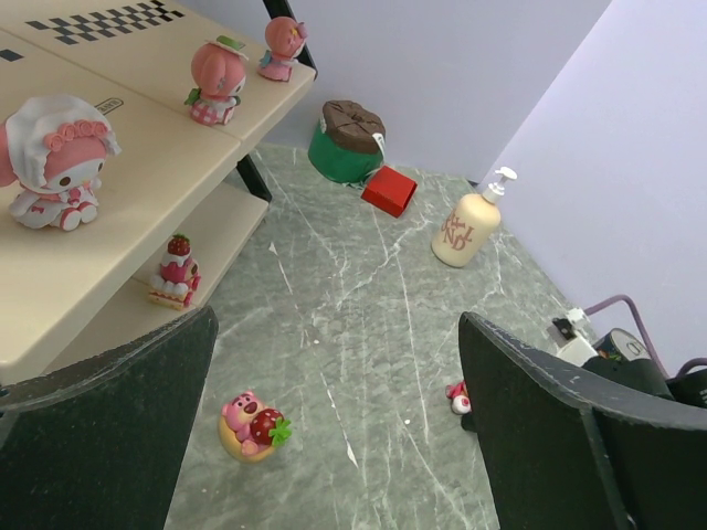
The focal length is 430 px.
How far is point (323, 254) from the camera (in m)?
0.657
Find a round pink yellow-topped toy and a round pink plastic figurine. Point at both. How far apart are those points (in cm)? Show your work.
Round pink yellow-topped toy: pixel (254, 430), depth ~ 37.8 cm
Round pink plastic figurine: pixel (217, 63), depth ~ 30.1 cm
Difference in the image plane ~ 28.6 cm
Depth difference = 37.8 - 30.1 = 7.7 cm
Distance = sqrt(difference in the image plane**2 + depth difference**2) = sqrt(28.6**2 + 7.7**2) = 29.6 cm
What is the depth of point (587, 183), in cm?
88.9
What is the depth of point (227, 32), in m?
0.495
